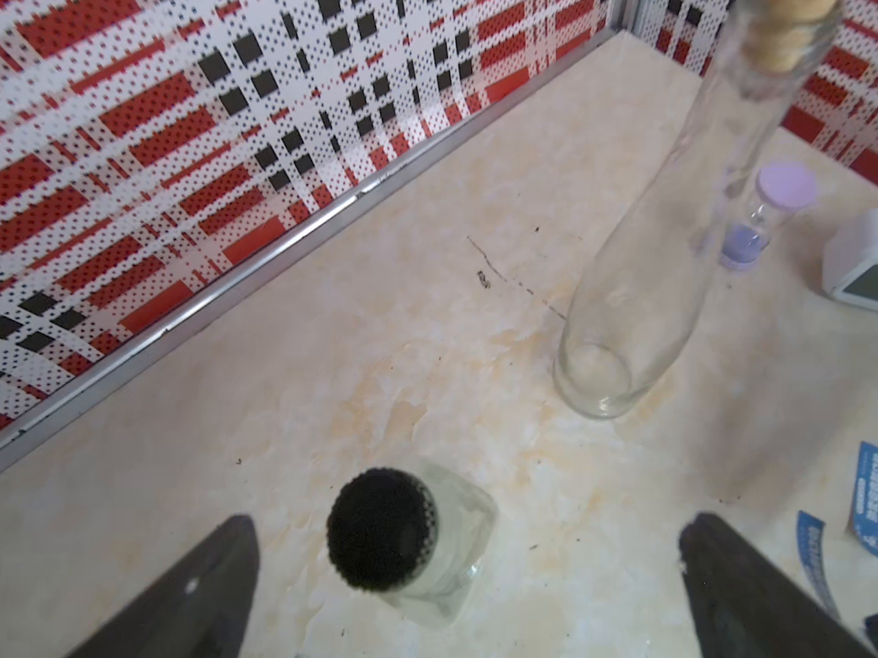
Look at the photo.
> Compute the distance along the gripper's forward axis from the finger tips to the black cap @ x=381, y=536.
About 0.017 meters.
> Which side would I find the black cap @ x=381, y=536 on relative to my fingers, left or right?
The black cap @ x=381, y=536? left.
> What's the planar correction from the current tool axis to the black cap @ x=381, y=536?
You'd move 0.023 meters left and 0.022 meters down.
